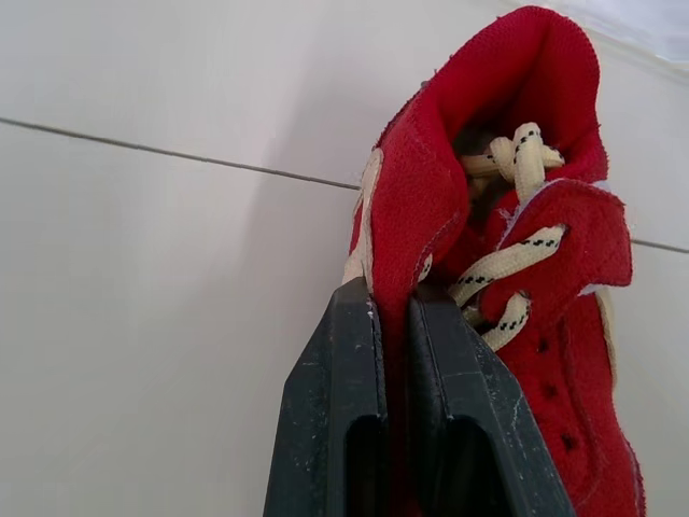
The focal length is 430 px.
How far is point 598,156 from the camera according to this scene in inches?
4.14

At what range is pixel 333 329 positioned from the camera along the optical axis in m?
0.071

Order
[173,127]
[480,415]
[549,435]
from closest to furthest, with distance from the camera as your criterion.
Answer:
[480,415]
[549,435]
[173,127]

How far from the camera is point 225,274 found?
0.109m

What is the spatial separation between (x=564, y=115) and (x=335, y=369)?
91mm

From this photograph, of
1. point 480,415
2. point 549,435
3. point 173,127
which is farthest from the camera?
point 173,127

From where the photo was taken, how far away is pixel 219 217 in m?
0.116

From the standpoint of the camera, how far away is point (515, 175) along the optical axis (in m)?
0.100

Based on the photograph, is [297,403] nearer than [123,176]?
Yes

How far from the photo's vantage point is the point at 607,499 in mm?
87

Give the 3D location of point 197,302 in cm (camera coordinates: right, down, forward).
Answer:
(-3.7, 1.1, 10.5)

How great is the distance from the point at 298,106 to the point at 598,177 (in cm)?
8.9

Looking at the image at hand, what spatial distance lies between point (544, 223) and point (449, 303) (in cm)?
2.6

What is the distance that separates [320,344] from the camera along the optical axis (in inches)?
2.80

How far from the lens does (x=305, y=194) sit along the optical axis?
0.404 feet

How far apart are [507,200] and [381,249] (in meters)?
0.037

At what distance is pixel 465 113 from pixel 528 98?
2.0 centimetres

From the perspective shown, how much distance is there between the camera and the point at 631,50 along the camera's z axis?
194 mm

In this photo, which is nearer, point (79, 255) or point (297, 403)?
point (297, 403)

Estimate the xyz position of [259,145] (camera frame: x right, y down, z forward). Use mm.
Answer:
(-26, -34, 129)

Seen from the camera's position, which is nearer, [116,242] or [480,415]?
[480,415]

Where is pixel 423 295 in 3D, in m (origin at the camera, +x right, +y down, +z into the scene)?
(0.015, 0.007, 0.082)

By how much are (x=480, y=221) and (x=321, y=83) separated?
2.99 inches
